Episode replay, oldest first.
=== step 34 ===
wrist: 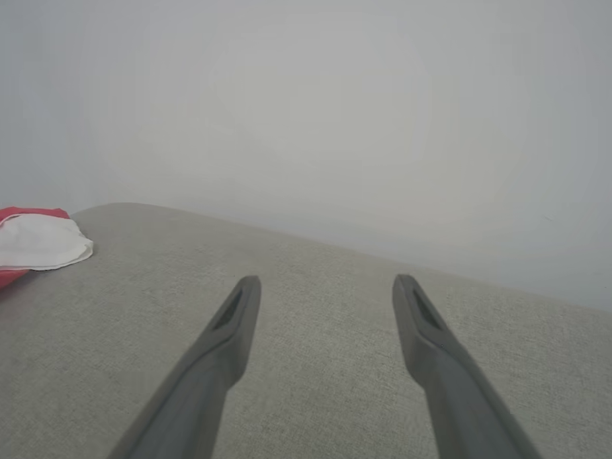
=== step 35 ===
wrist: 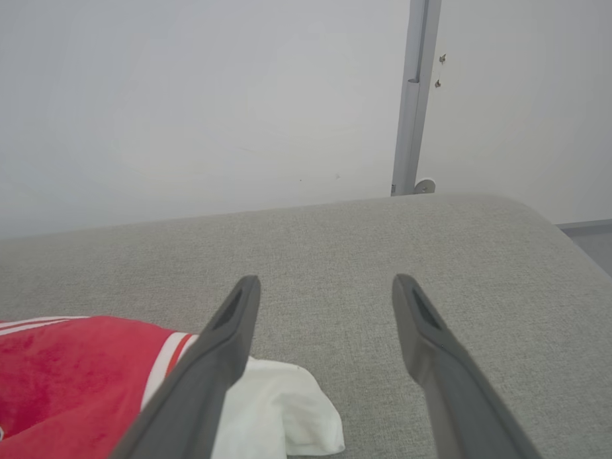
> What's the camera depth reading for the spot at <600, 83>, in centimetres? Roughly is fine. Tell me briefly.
That's 62 cm.
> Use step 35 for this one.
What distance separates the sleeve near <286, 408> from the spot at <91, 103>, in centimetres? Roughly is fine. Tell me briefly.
The distance is about 48 cm.
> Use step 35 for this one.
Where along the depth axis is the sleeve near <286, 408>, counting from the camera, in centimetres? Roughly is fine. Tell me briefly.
Depth: 20 cm.
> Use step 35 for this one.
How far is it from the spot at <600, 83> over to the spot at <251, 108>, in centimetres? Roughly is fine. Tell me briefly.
70 cm or so.
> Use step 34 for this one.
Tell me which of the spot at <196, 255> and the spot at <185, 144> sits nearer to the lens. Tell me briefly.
It looks like the spot at <196, 255> is nearer.
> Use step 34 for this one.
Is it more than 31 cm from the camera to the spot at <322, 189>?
yes
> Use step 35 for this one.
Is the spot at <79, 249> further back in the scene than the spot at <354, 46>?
no
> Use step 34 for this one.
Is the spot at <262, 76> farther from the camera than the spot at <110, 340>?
yes
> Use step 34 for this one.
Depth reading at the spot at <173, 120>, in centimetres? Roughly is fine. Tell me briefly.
It's roughly 60 cm from the lens.
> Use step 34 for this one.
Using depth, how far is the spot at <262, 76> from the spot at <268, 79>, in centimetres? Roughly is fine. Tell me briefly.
Roughly 1 cm.
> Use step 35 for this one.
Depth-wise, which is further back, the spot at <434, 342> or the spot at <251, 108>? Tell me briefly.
The spot at <251, 108>, I'd say.
